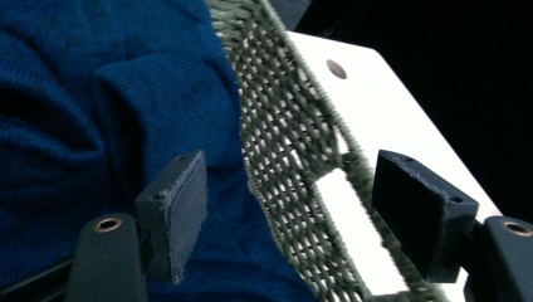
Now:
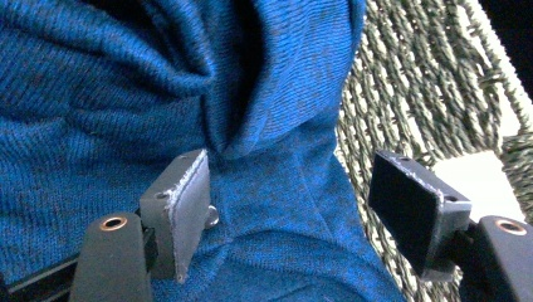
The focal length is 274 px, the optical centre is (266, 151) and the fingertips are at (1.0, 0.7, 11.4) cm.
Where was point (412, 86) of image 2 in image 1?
[288, 125]
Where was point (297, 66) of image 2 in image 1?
[185, 126]
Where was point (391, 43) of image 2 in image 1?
[270, 95]
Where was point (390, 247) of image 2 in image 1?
[302, 259]
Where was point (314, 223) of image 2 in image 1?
[230, 249]
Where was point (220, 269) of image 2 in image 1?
out of view
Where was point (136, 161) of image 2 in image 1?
[57, 224]
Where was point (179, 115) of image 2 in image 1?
[89, 180]
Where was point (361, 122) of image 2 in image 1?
[264, 159]
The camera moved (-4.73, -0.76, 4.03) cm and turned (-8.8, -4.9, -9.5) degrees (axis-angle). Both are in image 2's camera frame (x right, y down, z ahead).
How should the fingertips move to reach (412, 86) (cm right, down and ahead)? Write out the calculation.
Match in image 1: (288, 125)
Lens distortion: small
Without the rotation = (288, 125) rotated by (8.8, 4.9, 9.5) degrees = (320, 87)
Shift in x = 320 - 412 = -92 px
Pixels from centre = 320 - 266 = 54 px
Depth = (focal length × move right - pixels from centre × move ahead) / shift = (274 × (-4.73) - 54 × 4.03) / (-92) = (-1296.02 - 217.62) / (-92) = -1513.64 / (-92) = 16.5 cm
Right of the camera = (x - centre x) × depth / focal length = (412 - 266) × 16.5 / 274 = 8.8 cm
Down from the camera = (y - centre y) × depth / focal length = (86 - 151) × 16.5 / 274 = -3.9 cm
From the fingertips = (right, down, depth) - fingertips = (8.8, -3.9, 16.5) - (1.0, 0.7, 11.4) = (7.8, -4.6, 5.1) cm
Between the fingers? no
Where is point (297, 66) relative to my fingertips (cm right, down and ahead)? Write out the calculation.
Match in image 1: (185, 126)
Lens distortion: small
Without the rotation = (185, 126) rotated by (8.8, 4.9, 9.5) degrees = (217, 72)
Shift in x = 217 - 297 = -80 px
Pixels from centre = 217 - 266 = -49 px
Depth = (focal length × move right - pixels from centre × move ahead) / shift = (274 × (-4.73) - (-49) × 4.03) / (-80) = (-1296.02 - (-197.47)) / (-80) = -1098.55 / (-80) = 13.7 cm
Right of the camera = (x - centre x) × depth / focal length = (297 - 266) × 13.7 / 274 = 1.6 cm
Down from the camera = (y - centre y) × depth / focal length = (66 - 151) × 13.7 / 274 = -4.2 cm
From the fingertips = (right, down, depth) - fingertips = (1.6, -4.2, 13.7) - (1.0, 0.7, 11.4) = (0.6, -4.9, 2.3) cm
Between the fingers? no
